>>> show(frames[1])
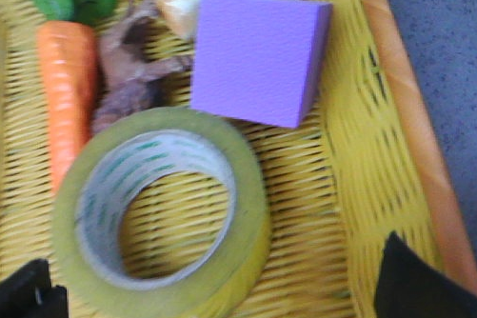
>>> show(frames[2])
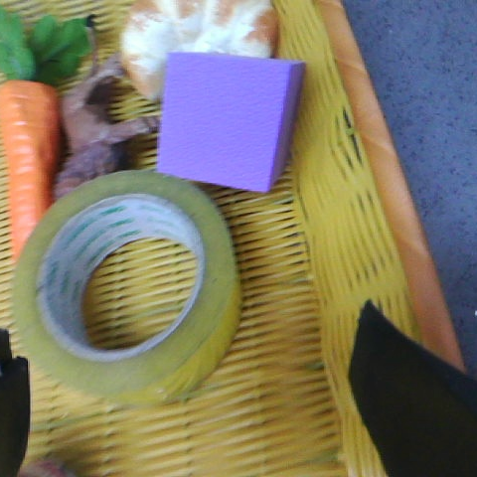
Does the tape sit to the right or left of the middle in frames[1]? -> Left
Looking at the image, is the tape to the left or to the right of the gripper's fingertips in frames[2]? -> Left
